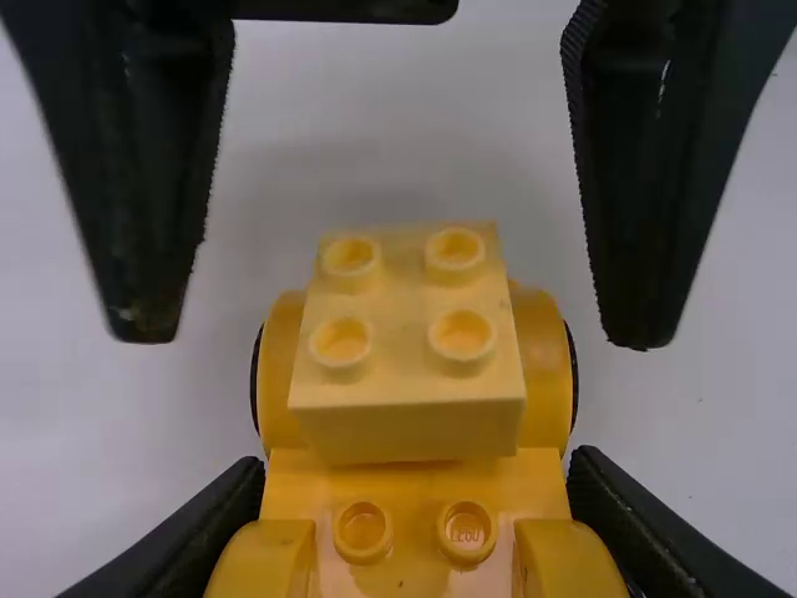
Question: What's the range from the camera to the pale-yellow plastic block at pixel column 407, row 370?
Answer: 66 mm.

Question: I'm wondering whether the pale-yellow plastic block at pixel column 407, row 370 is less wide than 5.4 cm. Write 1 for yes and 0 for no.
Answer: 1

